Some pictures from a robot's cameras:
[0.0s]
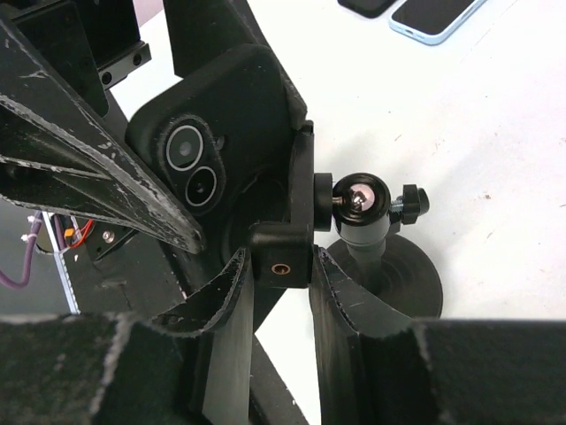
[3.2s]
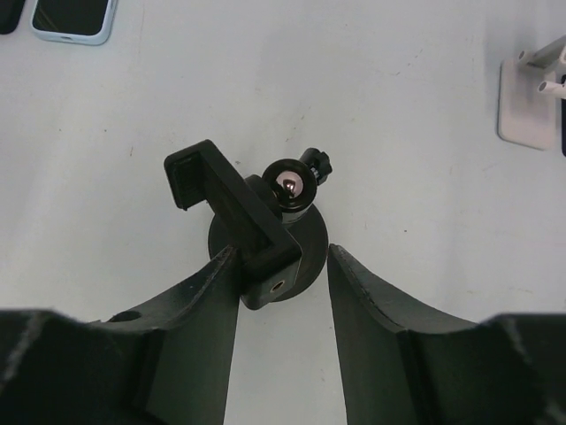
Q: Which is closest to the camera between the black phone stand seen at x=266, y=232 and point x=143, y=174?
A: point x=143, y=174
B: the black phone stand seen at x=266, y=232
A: B
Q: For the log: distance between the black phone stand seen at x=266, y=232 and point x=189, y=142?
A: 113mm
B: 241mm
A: B
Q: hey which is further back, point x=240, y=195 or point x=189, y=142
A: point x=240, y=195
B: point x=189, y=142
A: B
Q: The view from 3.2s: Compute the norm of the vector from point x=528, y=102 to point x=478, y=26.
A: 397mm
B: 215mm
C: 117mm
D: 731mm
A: C
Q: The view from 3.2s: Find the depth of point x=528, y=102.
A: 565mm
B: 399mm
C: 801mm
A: B
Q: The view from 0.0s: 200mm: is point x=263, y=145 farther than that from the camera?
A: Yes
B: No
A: B
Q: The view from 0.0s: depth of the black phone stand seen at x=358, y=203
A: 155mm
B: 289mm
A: A
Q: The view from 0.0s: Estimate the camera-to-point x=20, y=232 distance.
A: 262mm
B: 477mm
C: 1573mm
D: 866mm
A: B
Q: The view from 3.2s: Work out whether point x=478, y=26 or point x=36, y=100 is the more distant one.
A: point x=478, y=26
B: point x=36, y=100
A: A
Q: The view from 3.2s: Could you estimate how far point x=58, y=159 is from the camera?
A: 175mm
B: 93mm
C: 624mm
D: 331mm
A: D
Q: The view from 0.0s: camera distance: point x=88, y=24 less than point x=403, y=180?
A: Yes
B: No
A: A
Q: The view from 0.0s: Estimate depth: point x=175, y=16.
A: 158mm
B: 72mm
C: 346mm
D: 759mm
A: A
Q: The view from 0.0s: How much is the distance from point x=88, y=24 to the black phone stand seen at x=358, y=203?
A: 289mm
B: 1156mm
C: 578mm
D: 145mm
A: D
